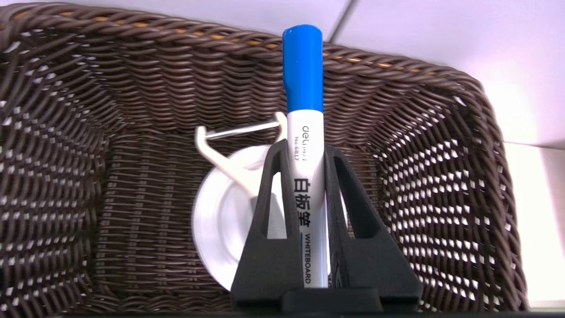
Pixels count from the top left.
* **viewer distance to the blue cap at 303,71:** 14.7 centimeters
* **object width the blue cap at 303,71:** 2.1 centimeters
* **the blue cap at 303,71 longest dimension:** 4.5 centimeters
